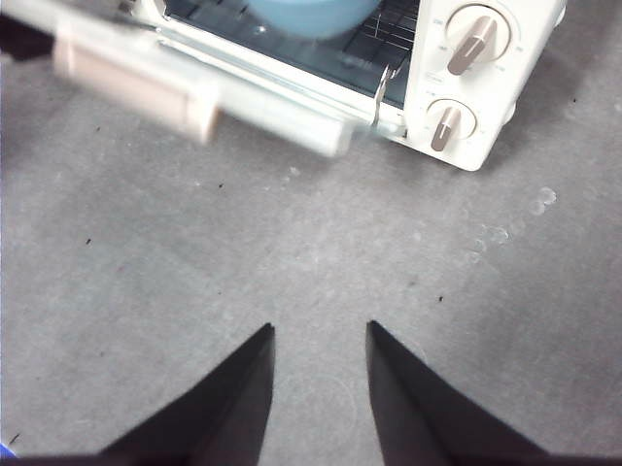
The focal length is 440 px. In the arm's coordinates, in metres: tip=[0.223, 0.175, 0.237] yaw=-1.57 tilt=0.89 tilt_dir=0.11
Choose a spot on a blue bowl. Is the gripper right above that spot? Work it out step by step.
Blue bowl: pixel (311, 15)
Where the gripper would land: (355, 421)
Offset right in the picture ≈ -0.015 m
Offset up in the picture ≈ 0.227 m
Picture right, in the arm's axes = (cos(yaw), sin(yaw)) = (cos(-1.57), sin(-1.57)) = (0.001, -1.000)
Picture up, in the arm's axes = (-sin(yaw), cos(yaw)) = (1.000, 0.001)
Move = offset right × picture right + offset up × picture up = -0.015 × (0.001, -1.000) + 0.227 × (1.000, 0.001) = (0.227, 0.015) m
Target = tip + move = (0.223, 0.175) + (0.227, 0.015) = (0.450, 0.190) m
Distance to move = √(0.227² + 0.015²) = 0.227 m
Lined up (within 0.02 m)? 0.227 ≥ 0.02, so no
